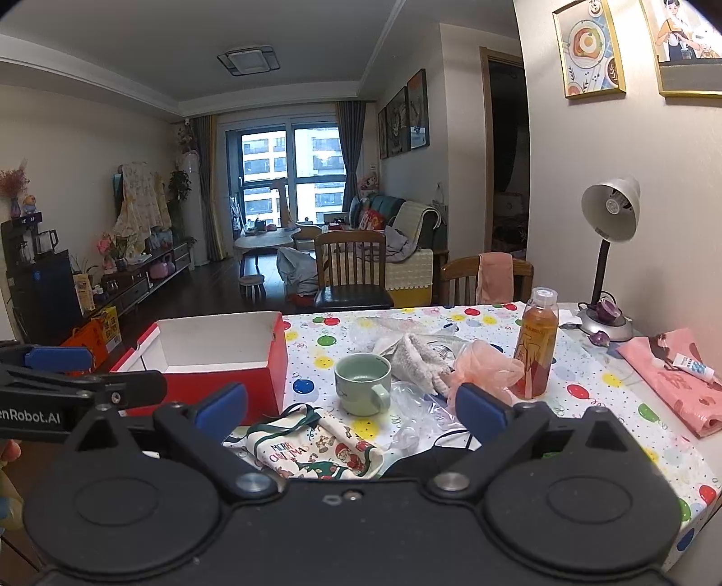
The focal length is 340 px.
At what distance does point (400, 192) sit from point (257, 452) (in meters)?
3.480

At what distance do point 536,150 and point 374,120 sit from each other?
3830 mm

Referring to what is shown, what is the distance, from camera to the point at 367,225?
348.8cm

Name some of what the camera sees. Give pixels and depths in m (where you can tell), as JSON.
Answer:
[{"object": "open red cardboard box", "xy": [217, 356], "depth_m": 0.645}, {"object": "pink printed cloth", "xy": [677, 374]}, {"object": "Christmas-print drawstring pouch", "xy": [316, 449], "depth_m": 0.416}, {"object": "peach mesh bath pouf", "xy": [485, 368]}, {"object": "grey knitted sock", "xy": [415, 359], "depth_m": 0.522}, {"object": "desk lamp", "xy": [609, 212], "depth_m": 0.537}]

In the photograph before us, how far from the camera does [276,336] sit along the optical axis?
0.552 metres

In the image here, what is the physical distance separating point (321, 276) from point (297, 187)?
3.320 meters

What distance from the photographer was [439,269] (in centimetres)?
227.7

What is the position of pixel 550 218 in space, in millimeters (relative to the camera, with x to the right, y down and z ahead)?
(763, -351, 1121)

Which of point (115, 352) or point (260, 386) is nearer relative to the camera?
point (260, 386)

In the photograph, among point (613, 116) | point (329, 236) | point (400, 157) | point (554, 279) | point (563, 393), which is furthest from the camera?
point (400, 157)

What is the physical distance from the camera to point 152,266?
10.671ft

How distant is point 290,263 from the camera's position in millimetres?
2735

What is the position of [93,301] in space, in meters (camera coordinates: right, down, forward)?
(-2.074, -0.057, 2.088)

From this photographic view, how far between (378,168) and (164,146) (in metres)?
3.053

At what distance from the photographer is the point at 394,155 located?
3496 mm

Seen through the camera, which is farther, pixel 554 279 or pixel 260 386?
pixel 554 279

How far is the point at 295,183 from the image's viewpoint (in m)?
4.856

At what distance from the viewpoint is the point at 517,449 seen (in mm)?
67
